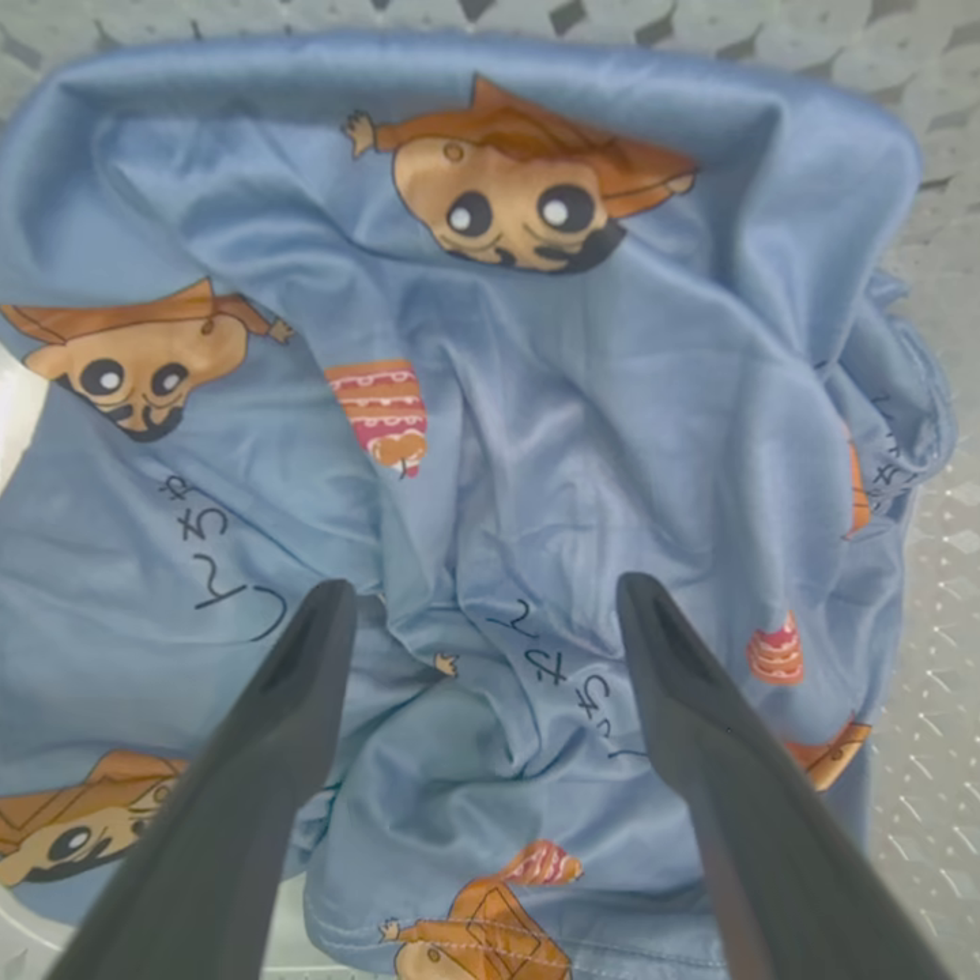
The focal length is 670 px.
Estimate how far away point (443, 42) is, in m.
0.094
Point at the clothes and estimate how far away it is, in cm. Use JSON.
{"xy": [489, 407], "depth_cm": 12.0}
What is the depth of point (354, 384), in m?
0.117
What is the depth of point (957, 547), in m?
0.175
